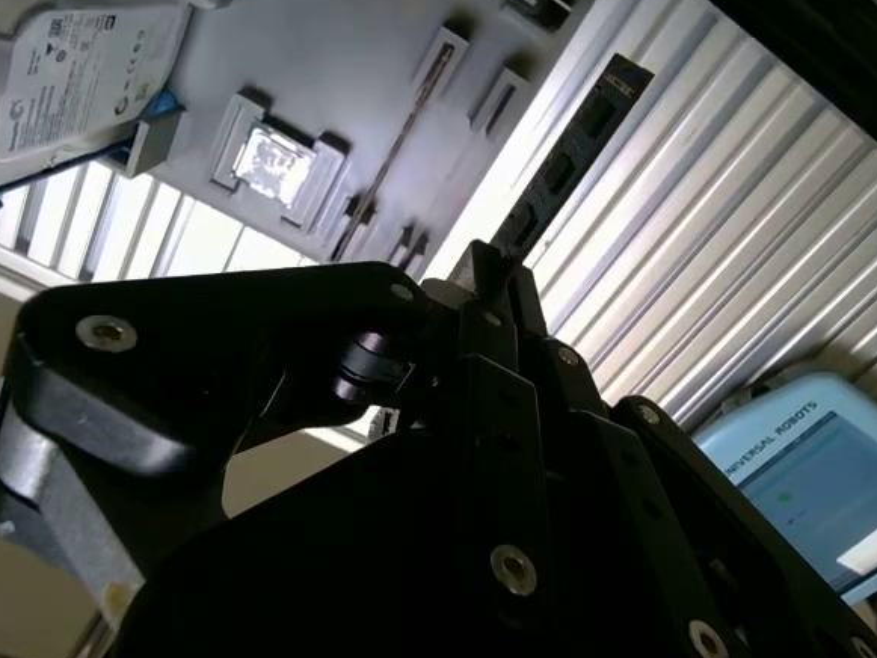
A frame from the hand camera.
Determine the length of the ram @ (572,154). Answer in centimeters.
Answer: Looks like 5.3 centimeters.
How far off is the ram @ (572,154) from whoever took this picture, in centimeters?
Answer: That's 14.2 centimeters.
